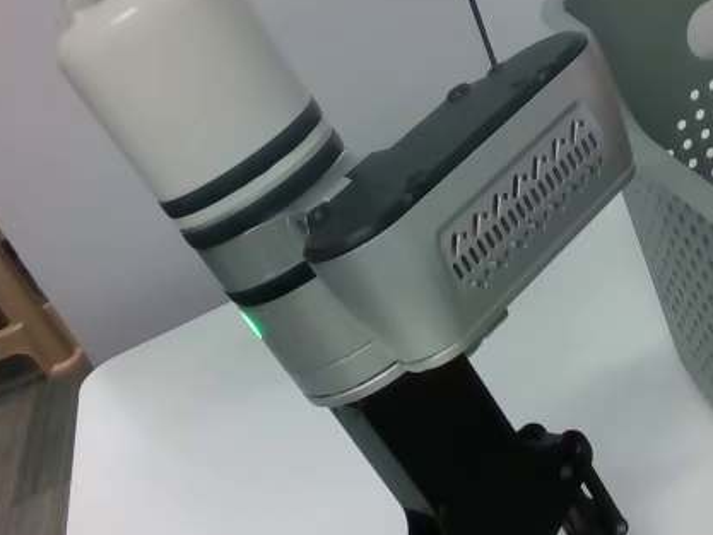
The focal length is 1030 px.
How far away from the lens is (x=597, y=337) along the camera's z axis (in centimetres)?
55.5

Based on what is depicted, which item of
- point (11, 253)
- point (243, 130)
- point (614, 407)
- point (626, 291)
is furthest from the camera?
point (11, 253)

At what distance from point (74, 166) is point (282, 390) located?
253mm

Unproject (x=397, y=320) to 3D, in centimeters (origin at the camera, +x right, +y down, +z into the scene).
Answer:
(1.1, 1.4, 27.9)

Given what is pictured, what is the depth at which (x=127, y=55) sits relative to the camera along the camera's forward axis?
0.28 meters

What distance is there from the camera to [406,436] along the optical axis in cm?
31.5

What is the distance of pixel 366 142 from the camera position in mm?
804

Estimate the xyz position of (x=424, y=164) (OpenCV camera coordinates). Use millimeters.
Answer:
(19, -28, 282)

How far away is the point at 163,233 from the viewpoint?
0.80 meters

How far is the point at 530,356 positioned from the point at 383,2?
319 millimetres

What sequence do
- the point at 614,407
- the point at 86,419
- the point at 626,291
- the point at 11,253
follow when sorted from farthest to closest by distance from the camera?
the point at 11,253, the point at 86,419, the point at 626,291, the point at 614,407

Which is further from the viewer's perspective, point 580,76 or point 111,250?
point 111,250

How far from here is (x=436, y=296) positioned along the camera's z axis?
0.28 meters

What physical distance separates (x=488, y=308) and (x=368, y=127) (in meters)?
0.53

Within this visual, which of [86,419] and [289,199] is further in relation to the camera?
[86,419]

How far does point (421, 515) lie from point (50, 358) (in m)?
2.36

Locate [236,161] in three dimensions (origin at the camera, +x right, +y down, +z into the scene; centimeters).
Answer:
(-3.3, -2.9, 28.9)

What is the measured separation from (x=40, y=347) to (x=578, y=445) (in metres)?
2.35

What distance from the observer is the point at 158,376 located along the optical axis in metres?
0.72

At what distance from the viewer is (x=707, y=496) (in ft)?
1.42

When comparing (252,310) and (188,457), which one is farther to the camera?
(188,457)

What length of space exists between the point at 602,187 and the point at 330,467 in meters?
0.29

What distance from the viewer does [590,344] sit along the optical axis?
1.815ft
